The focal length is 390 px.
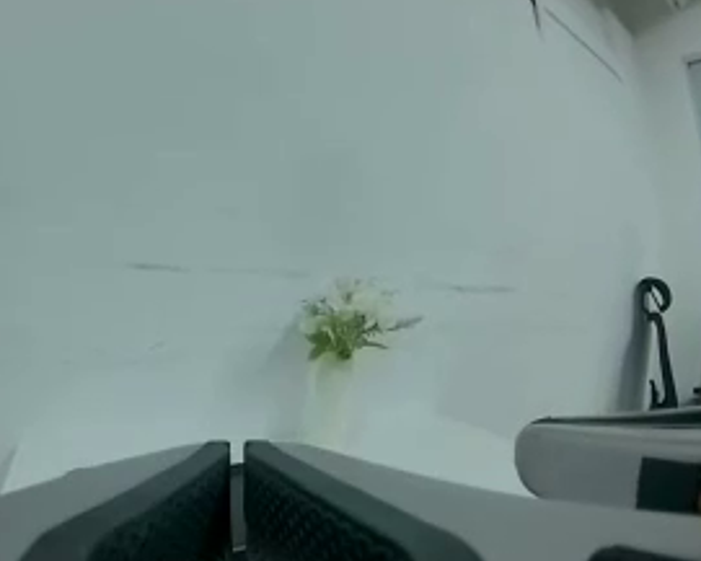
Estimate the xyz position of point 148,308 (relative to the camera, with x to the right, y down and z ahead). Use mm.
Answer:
(-317, 49, 563)

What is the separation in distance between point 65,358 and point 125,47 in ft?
1.73

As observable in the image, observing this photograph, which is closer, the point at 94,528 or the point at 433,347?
the point at 94,528

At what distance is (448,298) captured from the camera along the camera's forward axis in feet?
3.21

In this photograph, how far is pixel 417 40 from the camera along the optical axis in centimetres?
90.8

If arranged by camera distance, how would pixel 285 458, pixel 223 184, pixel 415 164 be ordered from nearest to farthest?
pixel 285 458 → pixel 223 184 → pixel 415 164

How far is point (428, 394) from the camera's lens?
0.96 m

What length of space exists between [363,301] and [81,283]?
45.0 centimetres

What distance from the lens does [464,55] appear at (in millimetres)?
1018

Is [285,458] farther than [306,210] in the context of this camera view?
No

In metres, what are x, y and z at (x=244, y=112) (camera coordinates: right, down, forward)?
(-0.179, -0.304, 0.644)

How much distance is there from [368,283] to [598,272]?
122.0 centimetres

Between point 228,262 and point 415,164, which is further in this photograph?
point 415,164

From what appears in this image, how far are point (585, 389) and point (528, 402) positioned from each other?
1.584ft

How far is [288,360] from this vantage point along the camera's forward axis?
722 mm

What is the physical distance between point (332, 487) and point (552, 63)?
5.608 feet

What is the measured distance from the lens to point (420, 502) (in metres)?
0.08

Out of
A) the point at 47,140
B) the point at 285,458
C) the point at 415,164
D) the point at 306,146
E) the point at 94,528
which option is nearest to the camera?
the point at 94,528

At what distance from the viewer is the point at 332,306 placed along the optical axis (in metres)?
0.62

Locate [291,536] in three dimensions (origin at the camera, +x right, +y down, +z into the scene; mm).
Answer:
(-12, 64, 89)

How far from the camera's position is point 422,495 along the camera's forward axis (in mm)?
85

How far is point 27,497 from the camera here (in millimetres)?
60

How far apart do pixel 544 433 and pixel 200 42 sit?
73.0 cm
